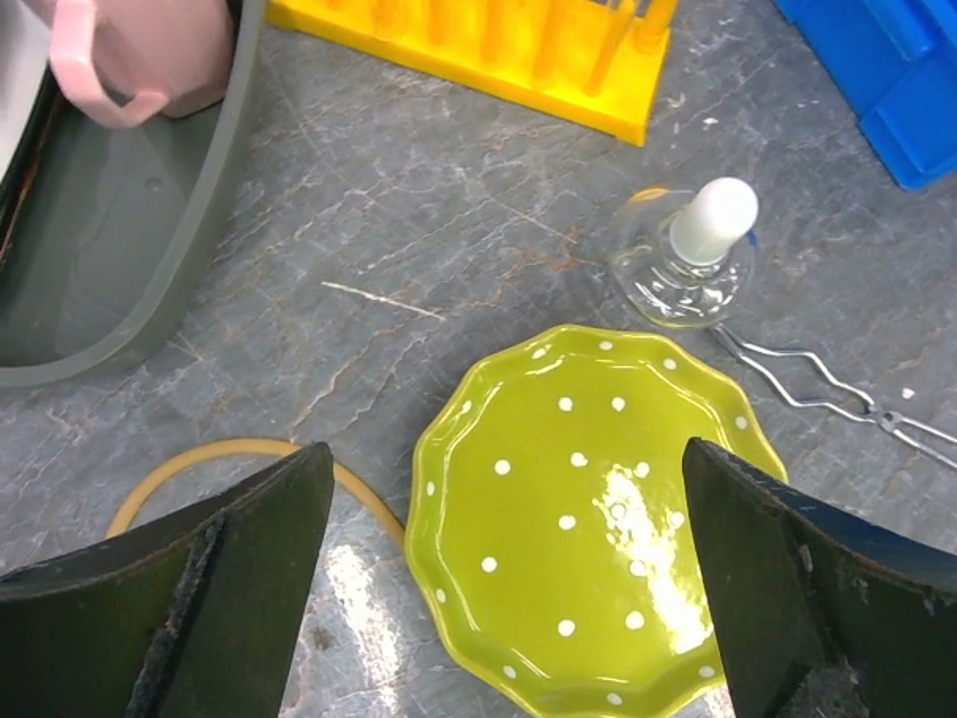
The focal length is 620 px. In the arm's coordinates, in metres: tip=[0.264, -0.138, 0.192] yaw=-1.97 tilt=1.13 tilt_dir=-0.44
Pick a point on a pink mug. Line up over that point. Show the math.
Pink mug: pixel (160, 51)
Where the gripper would land: (479, 500)
Error right in the image: about -0.155 m
Error up in the image: about 0.202 m
Image right, in the arm's axes = (cos(yaw), sin(yaw)) = (cos(-1.97), sin(-1.97)) = (-0.389, -0.921)
Image up, in the arm's axes = (-sin(yaw), cos(yaw)) = (0.921, -0.389)
Move = error right * image right + error up * image up = -0.155 * (-0.389, -0.921) + 0.202 * (0.921, -0.389) = (0.246, 0.064) m
Target = tip + move = (0.264, -0.138) + (0.246, 0.064) = (0.510, -0.074) m
Distance to move = sqrt(0.246^2 + 0.064^2) = 0.254 m
Already lined up (within 0.02 m)? 0.254 >= 0.02, so no
